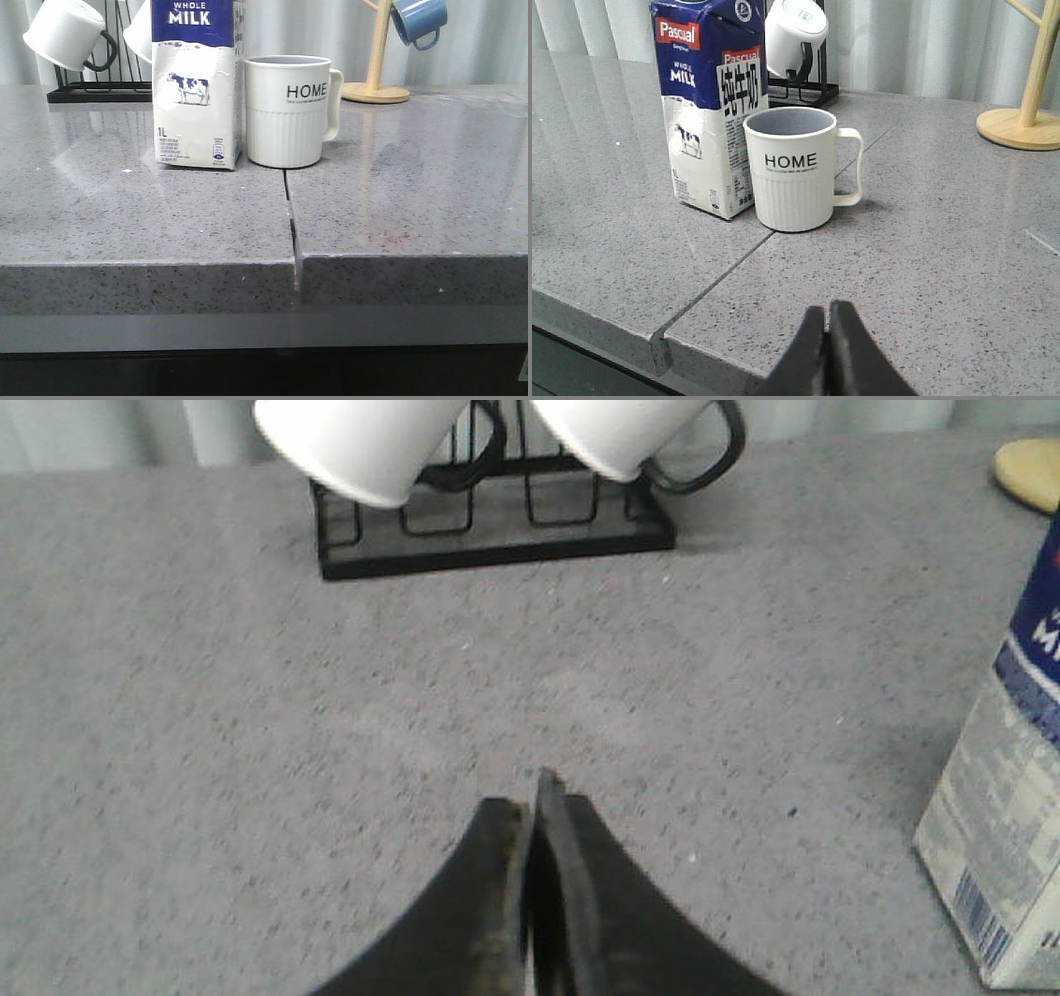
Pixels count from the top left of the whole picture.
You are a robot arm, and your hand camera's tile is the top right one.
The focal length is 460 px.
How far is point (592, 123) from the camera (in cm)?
70.7
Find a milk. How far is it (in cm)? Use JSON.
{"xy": [709, 117], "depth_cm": 39.1}
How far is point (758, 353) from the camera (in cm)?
30.4
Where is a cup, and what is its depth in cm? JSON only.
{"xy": [795, 169], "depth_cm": 39.0}
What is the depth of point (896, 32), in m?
0.782
